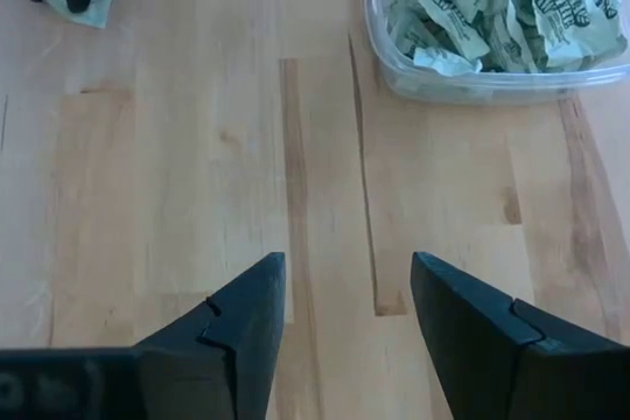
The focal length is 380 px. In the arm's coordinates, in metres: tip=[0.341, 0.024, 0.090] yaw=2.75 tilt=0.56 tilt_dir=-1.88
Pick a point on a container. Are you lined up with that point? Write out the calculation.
Container: pixel (414, 82)
Going straight down, the gripper lands at: (350, 279)
Error right in the picture ≈ 0.032 m
Error up in the picture ≈ 0.095 m
Picture right, in the arm's axes = (cos(yaw), sin(yaw)) = (cos(2.75), sin(2.75)) = (-0.924, 0.382)
Picture up, in the arm's axes = (-sin(yaw), cos(yaw)) = (-0.382, -0.924)
Move = error right · picture right + error up · picture up = 0.032 · (-0.924, 0.382) + 0.095 · (-0.382, -0.924) = (-0.066, -0.076) m
Target = tip + move = (0.341, 0.024) + (-0.066, -0.076) = (0.275, -0.052) m
Distance to move = √((-0.066)² + (-0.076)²) = 0.101 m
Lined up (within 0.02 m)? 0.101 ≥ 0.02, so no
